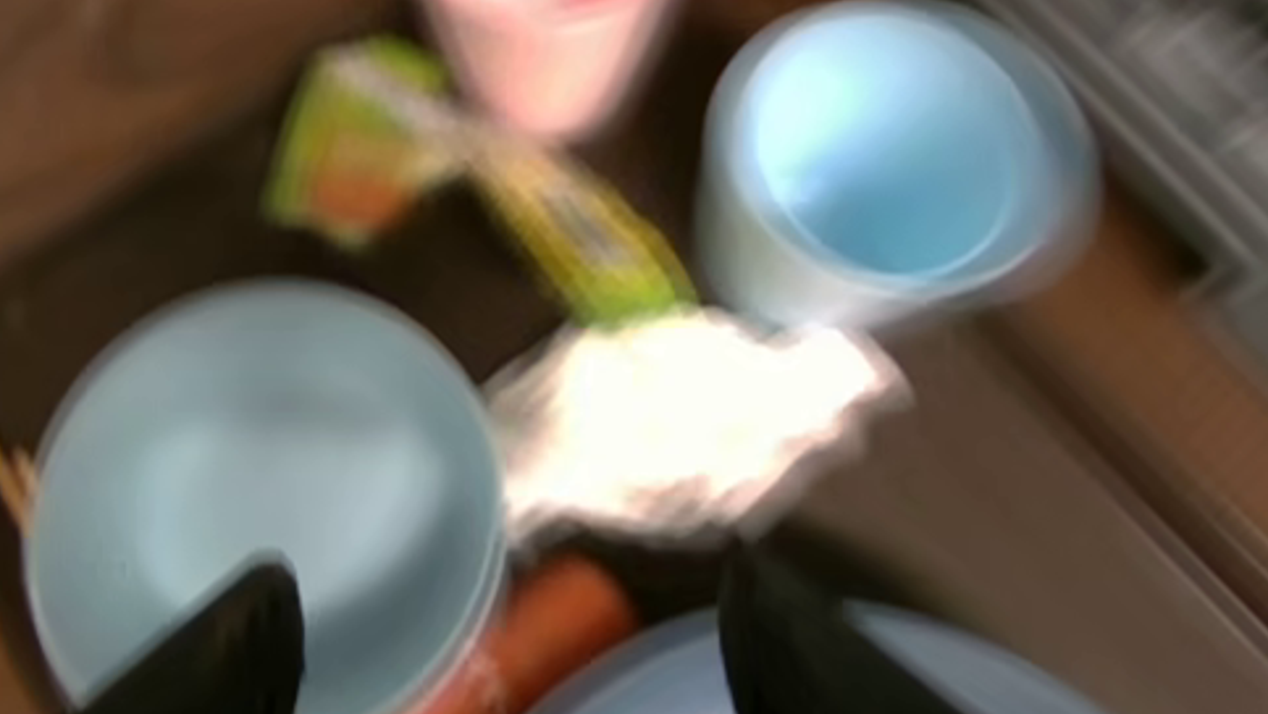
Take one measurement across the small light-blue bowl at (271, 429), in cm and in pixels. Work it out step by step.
Physical size: about 12.8 cm
Edge pixels: (43, 454), (502, 568)
Apparent size = sqrt((502 - 43)^2 + (568 - 454)^2) = 473 px
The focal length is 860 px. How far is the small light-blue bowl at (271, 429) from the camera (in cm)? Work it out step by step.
Depth = focal length * physical size / apparent size = 860 * 12.8 / 473 = 23.3 cm
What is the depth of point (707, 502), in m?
0.24
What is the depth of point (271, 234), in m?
0.29
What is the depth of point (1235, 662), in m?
0.24
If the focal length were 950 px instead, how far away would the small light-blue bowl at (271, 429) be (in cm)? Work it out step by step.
Depth = focal length * physical size / apparent size = 950 * 12.8 / 473 = 25.7 cm
